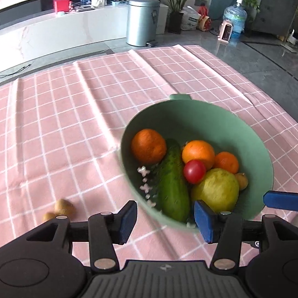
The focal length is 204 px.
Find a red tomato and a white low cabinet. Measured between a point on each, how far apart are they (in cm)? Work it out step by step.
Red tomato: pixel (193, 171), depth ≈ 23.7 cm
White low cabinet: pixel (50, 37), depth ≈ 118.2 cm
Gap in the image plane ≈ 130.9 cm
Depth gap = 118.2 − 23.7 = 94.5 cm
Straight-line distance = √(gap in the image plane² + depth gap²) = √(130.9² + 94.5²) = 161.4 cm
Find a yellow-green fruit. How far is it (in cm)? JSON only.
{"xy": [216, 189], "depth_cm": 23.3}
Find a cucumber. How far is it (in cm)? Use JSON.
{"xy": [173, 184], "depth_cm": 22.4}
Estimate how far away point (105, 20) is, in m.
1.342
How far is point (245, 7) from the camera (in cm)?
192.9
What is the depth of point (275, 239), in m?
0.070
